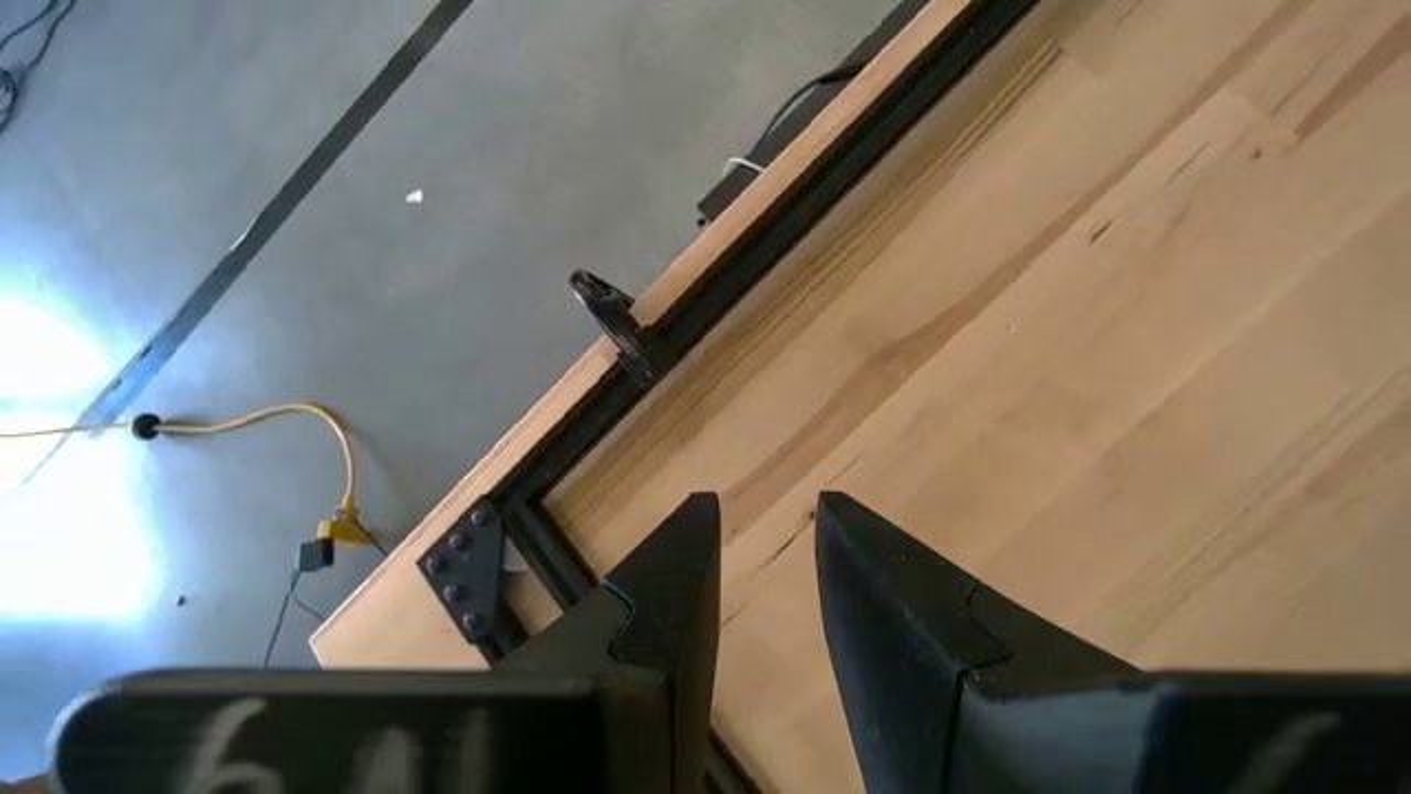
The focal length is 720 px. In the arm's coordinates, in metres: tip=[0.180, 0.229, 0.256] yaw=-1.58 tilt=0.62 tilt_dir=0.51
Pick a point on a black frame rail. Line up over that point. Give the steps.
Black frame rail: at (973, 40)
Spot straight below the gripper: (910, 531)
Offset right in the image ≈ 0.047 m
Offset up in the image ≈ 0.252 m
Image right, in the arm's axes = (cos(yaw), sin(yaw)) = (cos(-1.58), sin(-1.58)) = (-0.009, -1.000)
Image up, in the arm's axes = (-sin(yaw), cos(yaw)) = (1.000, -0.009)
Move = offset right * image right + offset up * image up = 0.047 * (-0.009, -1.000) + 0.252 * (1.000, -0.009) = (0.252, -0.049) m
Target = tip + move = (0.180, 0.229) + (0.252, -0.049) = (0.432, 0.180) m
Length of the move = sqrt(0.252^2 + (-0.049)^2) = 0.257 m
Lined up already (within 0.02 m)? 0.257 >= 0.02, so no
